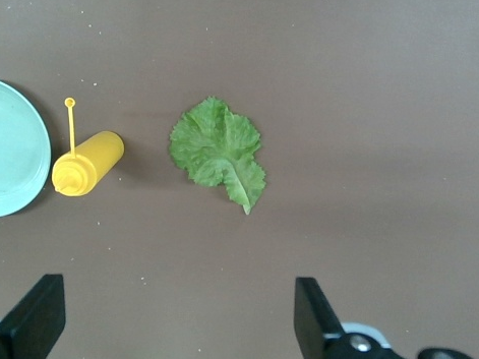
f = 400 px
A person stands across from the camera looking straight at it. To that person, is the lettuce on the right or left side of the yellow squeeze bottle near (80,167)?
left
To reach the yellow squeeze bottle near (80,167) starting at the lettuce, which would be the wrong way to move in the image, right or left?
right
